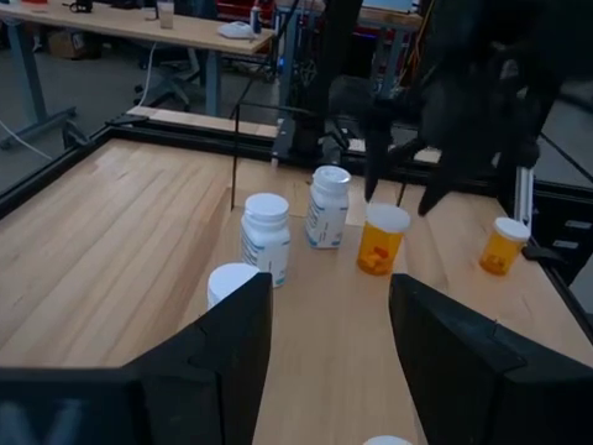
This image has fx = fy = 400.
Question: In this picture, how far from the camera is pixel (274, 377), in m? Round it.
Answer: approx. 0.32 m

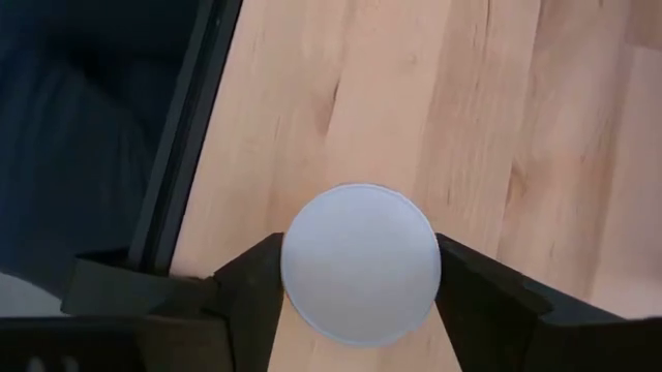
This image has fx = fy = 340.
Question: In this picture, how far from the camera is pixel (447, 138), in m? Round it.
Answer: approx. 0.16 m

